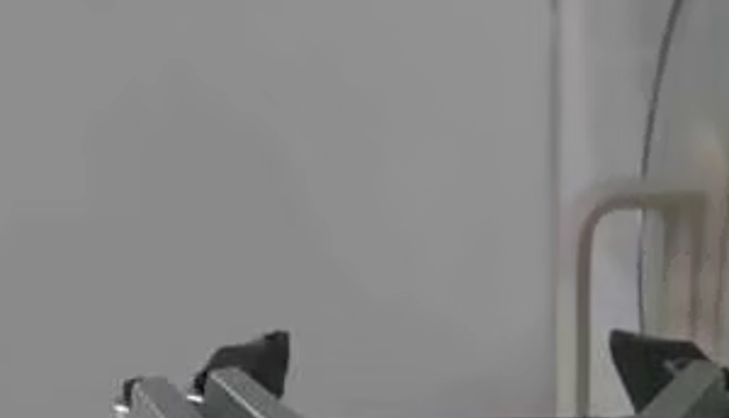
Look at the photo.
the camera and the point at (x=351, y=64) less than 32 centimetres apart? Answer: no
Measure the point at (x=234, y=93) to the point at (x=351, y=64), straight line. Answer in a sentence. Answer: The distance from the point at (x=234, y=93) to the point at (x=351, y=64) is 9.7 centimetres.
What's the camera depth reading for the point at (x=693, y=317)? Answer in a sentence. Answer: From the viewpoint of this photo, the point at (x=693, y=317) is 22.8 centimetres away.
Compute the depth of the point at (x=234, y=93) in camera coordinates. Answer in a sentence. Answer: The range from the camera to the point at (x=234, y=93) is 64.2 centimetres.
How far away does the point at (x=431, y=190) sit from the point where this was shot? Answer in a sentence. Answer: The distance from the camera to the point at (x=431, y=190) is 64.2 centimetres.
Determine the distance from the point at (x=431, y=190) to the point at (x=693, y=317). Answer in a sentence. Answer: The distance of the point at (x=431, y=190) from the point at (x=693, y=317) is about 41.8 centimetres.
